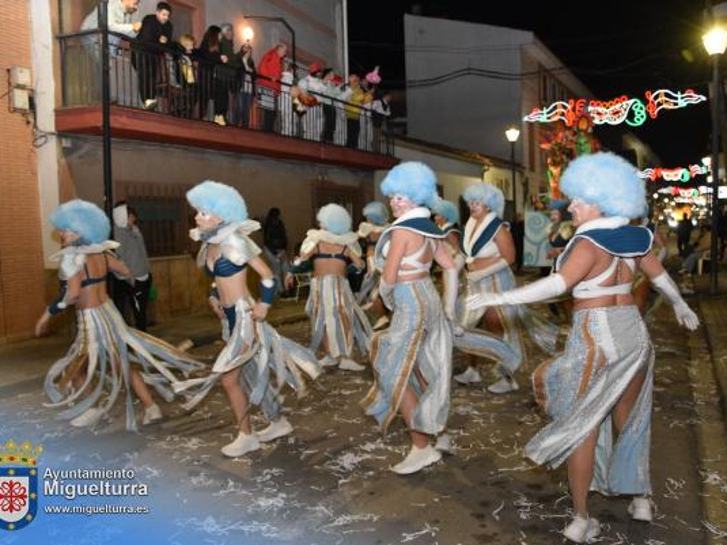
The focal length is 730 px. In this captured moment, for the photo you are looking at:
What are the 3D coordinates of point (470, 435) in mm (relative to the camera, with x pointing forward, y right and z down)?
(5668, 841, 1277)

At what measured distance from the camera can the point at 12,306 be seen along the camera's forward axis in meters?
10.6

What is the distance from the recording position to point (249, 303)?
5.36 meters

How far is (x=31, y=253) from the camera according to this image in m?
10.9

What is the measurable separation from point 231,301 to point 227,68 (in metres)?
9.53

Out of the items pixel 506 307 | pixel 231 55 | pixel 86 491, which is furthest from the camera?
pixel 231 55

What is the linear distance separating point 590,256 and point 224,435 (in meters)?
3.43

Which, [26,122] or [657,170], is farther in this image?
[657,170]

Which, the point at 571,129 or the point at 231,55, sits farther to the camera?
the point at 571,129

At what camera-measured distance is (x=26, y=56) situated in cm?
1089

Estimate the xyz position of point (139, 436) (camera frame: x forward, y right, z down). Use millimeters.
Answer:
(5822, -1786, 1311)

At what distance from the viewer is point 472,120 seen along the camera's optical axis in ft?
113

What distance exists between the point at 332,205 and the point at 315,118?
399 inches

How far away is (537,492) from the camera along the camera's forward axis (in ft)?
14.7

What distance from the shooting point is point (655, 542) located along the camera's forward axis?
375cm

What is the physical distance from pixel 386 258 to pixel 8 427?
12.4 ft

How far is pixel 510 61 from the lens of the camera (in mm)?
32968

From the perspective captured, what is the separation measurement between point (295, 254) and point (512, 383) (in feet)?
35.8

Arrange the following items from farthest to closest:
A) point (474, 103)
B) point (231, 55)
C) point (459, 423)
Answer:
1. point (474, 103)
2. point (231, 55)
3. point (459, 423)

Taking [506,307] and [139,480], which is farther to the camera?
[506,307]

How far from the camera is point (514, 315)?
713 centimetres

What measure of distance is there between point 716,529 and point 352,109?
52.6 feet

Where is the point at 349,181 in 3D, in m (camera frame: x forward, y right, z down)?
(20.40, -0.38, -2.56)
